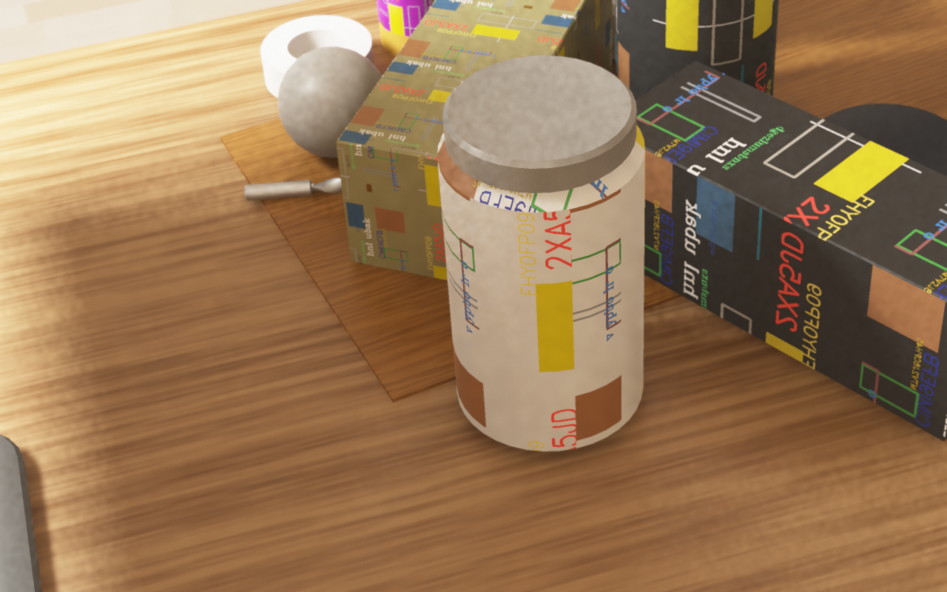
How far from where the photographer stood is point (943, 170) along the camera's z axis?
855 mm

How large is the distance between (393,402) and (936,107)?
344mm

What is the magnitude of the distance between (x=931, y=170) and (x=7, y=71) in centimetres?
52.6

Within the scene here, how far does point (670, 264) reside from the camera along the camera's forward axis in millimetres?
844

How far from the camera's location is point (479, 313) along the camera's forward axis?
28.89 inches

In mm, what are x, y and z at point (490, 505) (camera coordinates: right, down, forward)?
(7, 87, 760)

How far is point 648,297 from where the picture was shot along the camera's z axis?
2.792 ft

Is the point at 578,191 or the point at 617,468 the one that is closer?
the point at 578,191

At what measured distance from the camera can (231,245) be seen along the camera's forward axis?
90.1 centimetres

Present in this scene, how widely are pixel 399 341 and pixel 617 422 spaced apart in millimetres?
118

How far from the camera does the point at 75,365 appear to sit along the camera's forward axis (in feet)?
2.76

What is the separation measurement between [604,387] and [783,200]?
0.372 ft

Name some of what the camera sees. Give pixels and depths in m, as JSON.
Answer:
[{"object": "ball", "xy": [324, 96], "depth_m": 0.908}]

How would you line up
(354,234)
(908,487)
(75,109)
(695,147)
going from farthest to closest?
(75,109) → (354,234) → (695,147) → (908,487)

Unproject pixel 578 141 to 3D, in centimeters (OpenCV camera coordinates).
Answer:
(4.0, -5.8, 68.6)

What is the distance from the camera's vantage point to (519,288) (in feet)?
2.34

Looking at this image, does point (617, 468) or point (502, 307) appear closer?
point (502, 307)

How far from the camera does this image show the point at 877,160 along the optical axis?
79.8 centimetres
